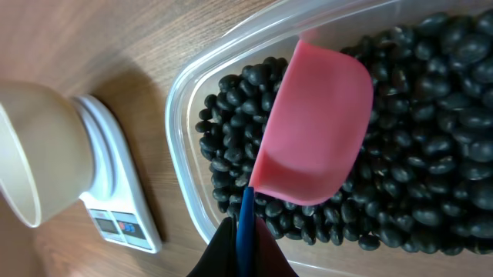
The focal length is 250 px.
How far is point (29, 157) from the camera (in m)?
0.217
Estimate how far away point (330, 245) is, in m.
0.184
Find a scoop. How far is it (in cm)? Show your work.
Location: (319, 118)
Opposite edges: (291, 201), (341, 53)
Size in pixels = sqrt((341 - 291)^2 + (201 - 53)^2) = 156 px
Actual size: about 6.6 cm
Depth = focal length * actual size / size in pixels = 250 * 6.6 / 156 = 10.6 cm
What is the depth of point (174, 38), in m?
0.219
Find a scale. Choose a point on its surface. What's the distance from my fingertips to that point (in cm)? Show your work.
Where the fingertips would meet: pixel (243, 229), depth: about 9.5 cm
Scale: pixel (113, 199), depth: about 31.9 cm
Forward = object depth - fingertip depth = 31.9 - 9.5 = 22.4 cm
Right of the fingertips: about -16.7 cm
Down from the fingertips: about 4.4 cm
Straight-line distance = sqrt(forward^2 + right^2 + down^2) = sqrt(22.4^2 + (-16.7)^2 + 4.4^2) = 28.3 cm
